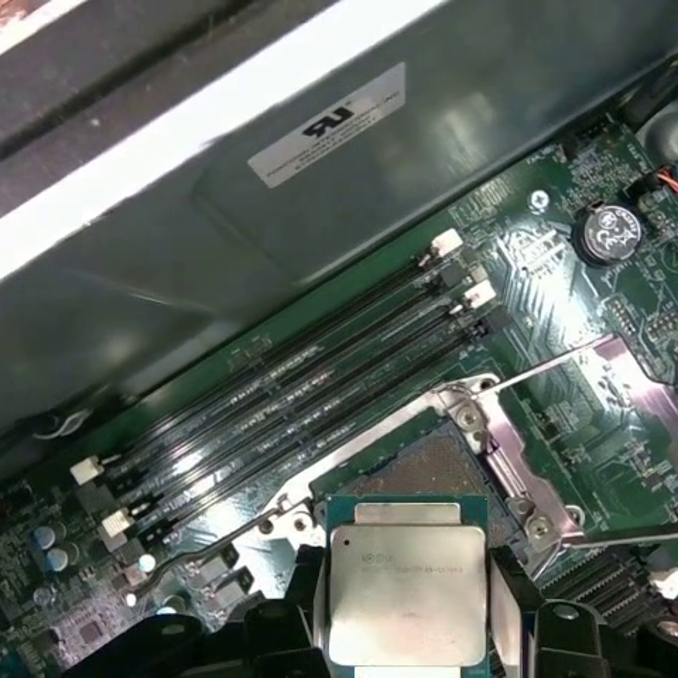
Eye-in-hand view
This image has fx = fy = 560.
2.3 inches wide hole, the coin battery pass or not yes
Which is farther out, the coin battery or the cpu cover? As for the coin battery and the cpu cover, the farther away is the coin battery.
